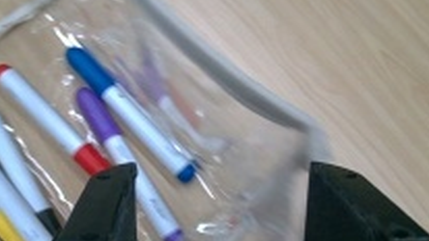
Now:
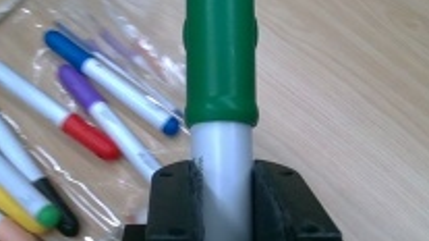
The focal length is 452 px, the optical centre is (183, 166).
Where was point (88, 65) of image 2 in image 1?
[109, 93]
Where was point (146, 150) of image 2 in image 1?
[158, 196]
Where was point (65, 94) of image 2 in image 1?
[81, 121]
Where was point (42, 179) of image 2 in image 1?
[47, 210]
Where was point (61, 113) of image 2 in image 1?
[74, 140]
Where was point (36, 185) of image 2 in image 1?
[40, 217]
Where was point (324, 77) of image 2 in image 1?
[342, 144]
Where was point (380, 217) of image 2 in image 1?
out of view
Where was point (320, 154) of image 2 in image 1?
hidden
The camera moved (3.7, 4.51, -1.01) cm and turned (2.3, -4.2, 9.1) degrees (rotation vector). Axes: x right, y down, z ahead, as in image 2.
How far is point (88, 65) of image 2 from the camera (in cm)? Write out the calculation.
Same point in image 1: (109, 93)
Lens distortion: small
Without the rotation = (109, 93) rotated by (-2.3, 4.2, -9.1) degrees = (134, 122)
Shift in y = 122 - 65 = 57 px
Pixels from centre = 122 - 166 = -44 px
Depth = (focal length * move down - pixels from centre * move ahead) / shift = (452 * 4.51 - (-44) * (-1.01)) / 57 = (2038.52 - 44.44) / 57 = 1994.08 / 57 = 35.0 cm
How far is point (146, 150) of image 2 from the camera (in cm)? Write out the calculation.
Same point in image 1: (158, 196)
Lens distortion: small
Without the rotation = (158, 196) rotated by (-2.3, 4.2, -9.1) degrees = (198, 215)
Shift in y = 215 - 150 = 65 px
Pixels from centre = 215 - 166 = 49 px
Depth = (focal length * move down - pixels from centre * move ahead) / shift = (452 * 4.51 - 49 * (-1.01)) / 65 = (2038.52 - (-49.49)) / 65 = 2088.01 / 65 = 32.1 cm
